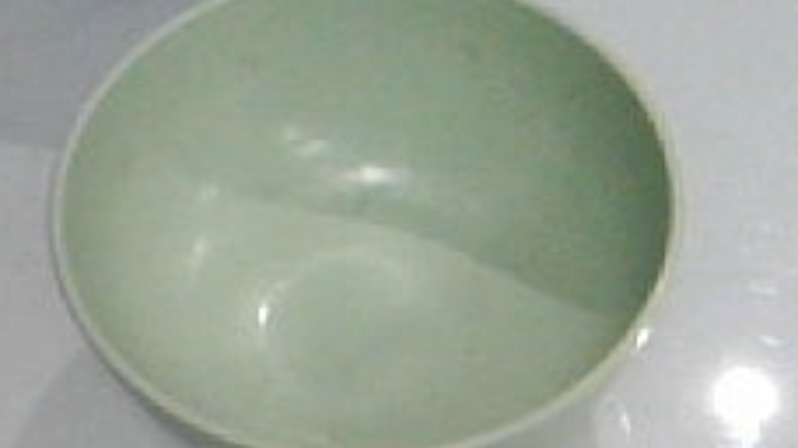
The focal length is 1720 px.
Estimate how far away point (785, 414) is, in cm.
40.6
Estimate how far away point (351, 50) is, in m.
0.405
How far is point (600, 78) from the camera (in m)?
0.384
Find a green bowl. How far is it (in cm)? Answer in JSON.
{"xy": [369, 201], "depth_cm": 41.9}
